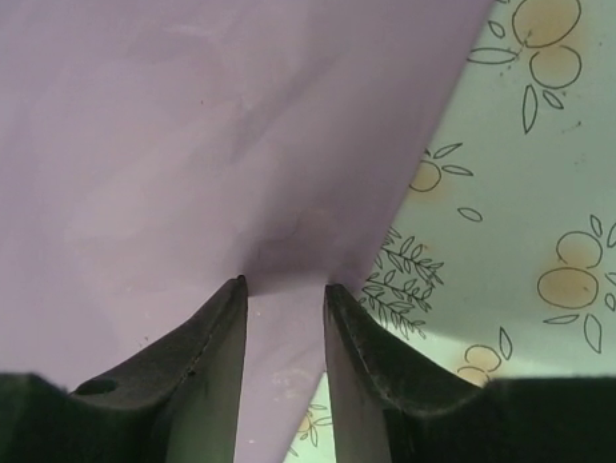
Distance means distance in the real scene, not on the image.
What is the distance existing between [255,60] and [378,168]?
40 millimetres

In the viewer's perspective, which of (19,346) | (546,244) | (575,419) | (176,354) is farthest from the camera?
(19,346)

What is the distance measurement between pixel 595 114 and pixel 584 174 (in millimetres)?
13

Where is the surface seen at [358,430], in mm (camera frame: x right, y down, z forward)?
(7, 29, 77)

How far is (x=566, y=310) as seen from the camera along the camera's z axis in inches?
5.00

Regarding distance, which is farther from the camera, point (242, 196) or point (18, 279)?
point (18, 279)

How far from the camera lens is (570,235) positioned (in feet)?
0.395

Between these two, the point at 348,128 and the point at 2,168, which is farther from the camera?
the point at 2,168

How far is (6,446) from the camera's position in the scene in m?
0.031

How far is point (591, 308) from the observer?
0.125m

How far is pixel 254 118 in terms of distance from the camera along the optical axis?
5.29 inches

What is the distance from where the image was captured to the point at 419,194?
130 mm

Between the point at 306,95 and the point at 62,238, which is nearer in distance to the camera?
the point at 306,95

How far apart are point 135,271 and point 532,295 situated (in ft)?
0.383

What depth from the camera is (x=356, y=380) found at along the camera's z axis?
0.081m

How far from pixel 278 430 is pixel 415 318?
0.220 ft

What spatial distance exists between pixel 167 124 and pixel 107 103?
0.81 inches

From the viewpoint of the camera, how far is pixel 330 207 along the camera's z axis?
0.138m

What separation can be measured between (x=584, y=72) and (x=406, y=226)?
0.052 meters

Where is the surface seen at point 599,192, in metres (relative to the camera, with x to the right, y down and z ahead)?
(0.063, -0.008, 0.115)

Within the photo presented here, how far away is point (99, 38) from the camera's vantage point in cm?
14.2

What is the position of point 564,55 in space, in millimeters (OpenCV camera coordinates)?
(52, -36, 108)

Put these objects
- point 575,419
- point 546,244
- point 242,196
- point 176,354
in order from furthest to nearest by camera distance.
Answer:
point 242,196
point 546,244
point 176,354
point 575,419
